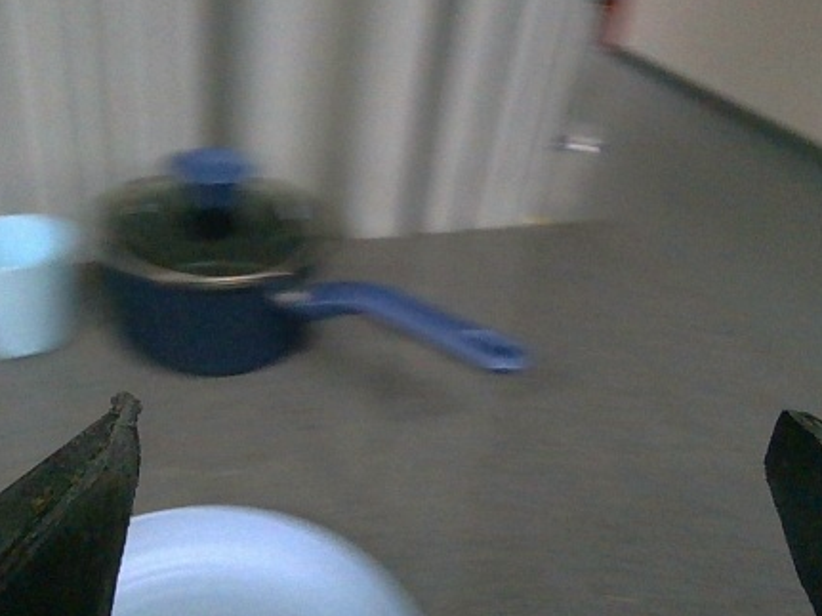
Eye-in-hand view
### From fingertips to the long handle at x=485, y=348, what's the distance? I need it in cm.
37.0

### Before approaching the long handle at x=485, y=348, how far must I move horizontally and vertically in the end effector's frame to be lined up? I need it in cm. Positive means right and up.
5.2, -20.9

